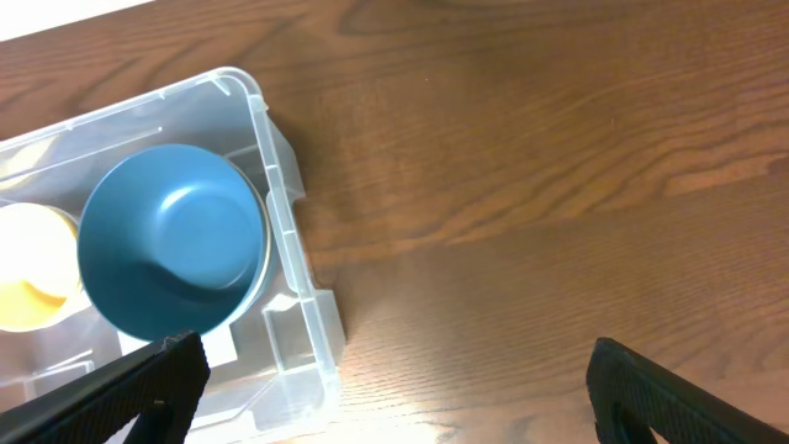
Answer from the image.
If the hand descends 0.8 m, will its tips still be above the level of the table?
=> nope
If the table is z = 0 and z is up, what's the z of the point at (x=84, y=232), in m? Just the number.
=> 0.106
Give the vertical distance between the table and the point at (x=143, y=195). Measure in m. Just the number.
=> 0.074
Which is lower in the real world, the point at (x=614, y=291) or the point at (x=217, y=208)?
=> point at (x=614, y=291)
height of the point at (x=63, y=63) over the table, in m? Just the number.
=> 0.000
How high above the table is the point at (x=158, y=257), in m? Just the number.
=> 0.047
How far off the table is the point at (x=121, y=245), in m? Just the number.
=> 0.077
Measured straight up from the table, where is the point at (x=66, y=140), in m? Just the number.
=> 0.125
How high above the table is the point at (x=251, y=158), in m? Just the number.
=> 0.017
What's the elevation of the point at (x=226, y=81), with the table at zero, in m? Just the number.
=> 0.125
